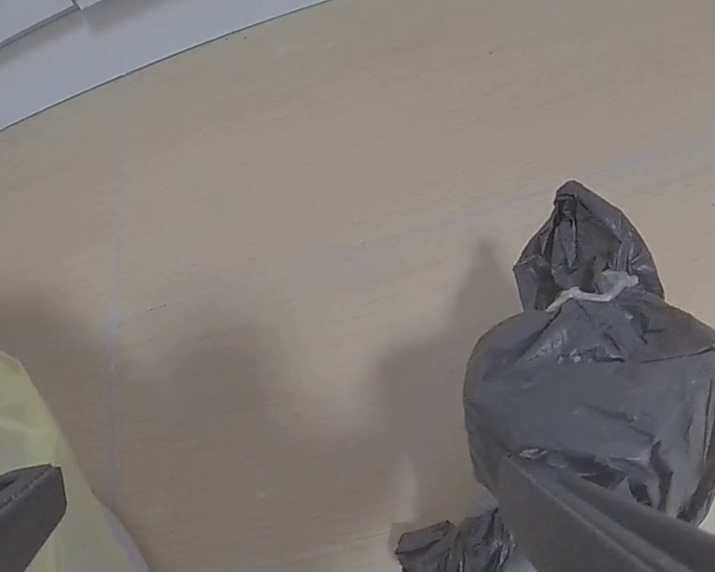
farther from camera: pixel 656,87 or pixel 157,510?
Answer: pixel 656,87
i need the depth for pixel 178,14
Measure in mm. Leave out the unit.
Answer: 343
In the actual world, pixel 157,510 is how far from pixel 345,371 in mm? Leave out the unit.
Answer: 115
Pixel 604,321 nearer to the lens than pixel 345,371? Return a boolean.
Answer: True
